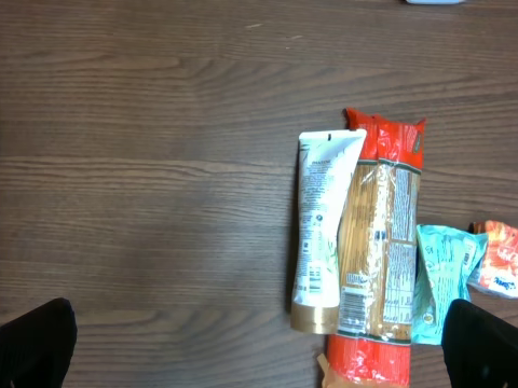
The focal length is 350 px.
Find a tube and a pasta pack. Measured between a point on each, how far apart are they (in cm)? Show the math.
Tube: at (329, 147), depth ~ 37.5 cm
Pasta pack: at (377, 235), depth ~ 36.0 cm
Difference across the image ~ 10.4 cm
Depth difference = 37.5 - 36.0 = 1.5 cm
Total distance = sqrt(difference across the image**2 + depth difference**2) = sqrt(10.4**2 + 1.5**2) = 10.5 cm
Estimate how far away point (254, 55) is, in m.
0.41
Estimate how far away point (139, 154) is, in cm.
38.8
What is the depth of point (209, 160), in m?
0.39
